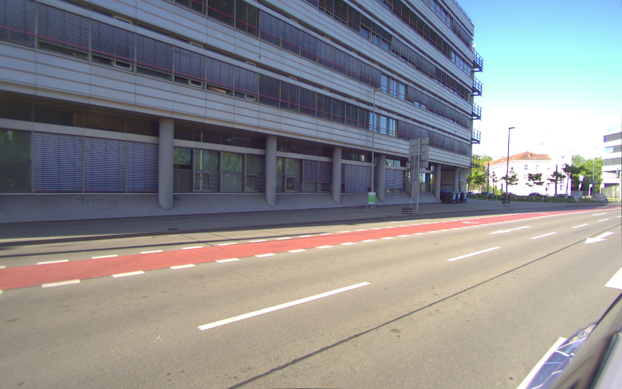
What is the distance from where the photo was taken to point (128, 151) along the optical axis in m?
13.7

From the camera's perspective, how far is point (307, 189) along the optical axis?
21.5 meters

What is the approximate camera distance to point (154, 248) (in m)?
8.43

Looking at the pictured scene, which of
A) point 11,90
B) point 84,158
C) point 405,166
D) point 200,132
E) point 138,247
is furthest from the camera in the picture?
point 405,166

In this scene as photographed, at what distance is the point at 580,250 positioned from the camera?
842 centimetres

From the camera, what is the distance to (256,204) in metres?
17.7

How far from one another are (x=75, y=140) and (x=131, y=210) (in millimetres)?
3227

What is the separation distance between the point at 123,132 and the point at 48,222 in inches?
170

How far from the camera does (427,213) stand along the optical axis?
72.7ft

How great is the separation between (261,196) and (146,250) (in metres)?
10.5

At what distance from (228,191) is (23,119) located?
28.4 ft

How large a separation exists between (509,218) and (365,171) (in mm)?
10616

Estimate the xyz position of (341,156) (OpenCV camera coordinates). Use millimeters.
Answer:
(2495, -2371, 22794)

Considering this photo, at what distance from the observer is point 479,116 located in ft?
147

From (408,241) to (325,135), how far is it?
1202cm

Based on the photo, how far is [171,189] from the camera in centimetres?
1435

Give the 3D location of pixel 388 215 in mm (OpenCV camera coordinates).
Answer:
(4964, 1464, 19532)

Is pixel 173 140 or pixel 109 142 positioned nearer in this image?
pixel 109 142

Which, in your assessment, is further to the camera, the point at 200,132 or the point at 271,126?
the point at 271,126

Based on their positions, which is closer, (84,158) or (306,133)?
(84,158)

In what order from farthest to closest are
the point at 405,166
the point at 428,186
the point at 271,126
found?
the point at 428,186, the point at 405,166, the point at 271,126

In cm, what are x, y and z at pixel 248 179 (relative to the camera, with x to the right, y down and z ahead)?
(-332, -60, 1823)

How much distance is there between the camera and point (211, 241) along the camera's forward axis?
380 inches
